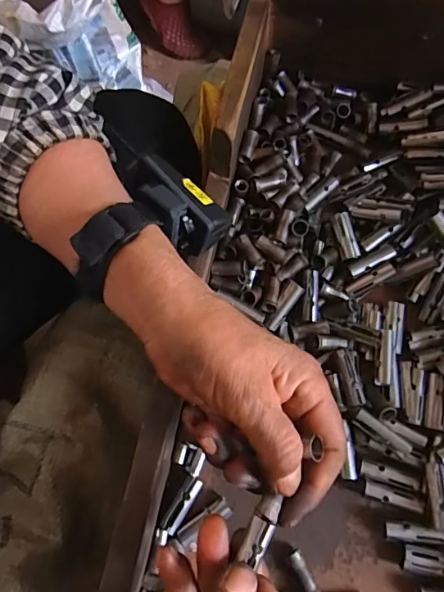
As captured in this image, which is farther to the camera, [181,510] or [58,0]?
[58,0]

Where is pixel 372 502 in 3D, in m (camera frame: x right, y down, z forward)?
(0.096, 0.132, 0.314)

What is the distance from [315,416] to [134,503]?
0.116m

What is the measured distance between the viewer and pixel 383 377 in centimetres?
31.8

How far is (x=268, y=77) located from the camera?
380mm

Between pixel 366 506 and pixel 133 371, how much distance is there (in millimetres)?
182

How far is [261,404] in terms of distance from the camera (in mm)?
217

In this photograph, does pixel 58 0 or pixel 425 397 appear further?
pixel 58 0

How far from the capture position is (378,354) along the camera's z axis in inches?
12.57

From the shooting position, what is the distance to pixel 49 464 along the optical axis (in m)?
0.321

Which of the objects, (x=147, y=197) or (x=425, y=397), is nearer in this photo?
(x=147, y=197)

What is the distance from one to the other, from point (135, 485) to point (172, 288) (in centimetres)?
11.9

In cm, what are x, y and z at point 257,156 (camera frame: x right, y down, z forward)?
(2.7, -10.7, 34.5)

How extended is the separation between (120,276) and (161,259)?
29 mm

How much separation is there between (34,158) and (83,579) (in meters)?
0.280

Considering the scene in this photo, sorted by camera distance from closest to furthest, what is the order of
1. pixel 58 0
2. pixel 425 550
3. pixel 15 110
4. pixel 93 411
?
1. pixel 15 110
2. pixel 425 550
3. pixel 93 411
4. pixel 58 0

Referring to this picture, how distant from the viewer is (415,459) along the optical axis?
1.026 ft

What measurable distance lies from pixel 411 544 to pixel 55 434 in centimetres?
24.2

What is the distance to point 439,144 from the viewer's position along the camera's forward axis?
35.8cm

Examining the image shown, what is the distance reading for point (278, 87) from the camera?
379mm

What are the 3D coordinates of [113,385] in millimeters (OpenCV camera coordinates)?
(-82, 66, 348)

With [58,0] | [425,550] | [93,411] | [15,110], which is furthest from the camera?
[58,0]

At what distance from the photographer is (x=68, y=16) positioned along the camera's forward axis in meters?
0.570
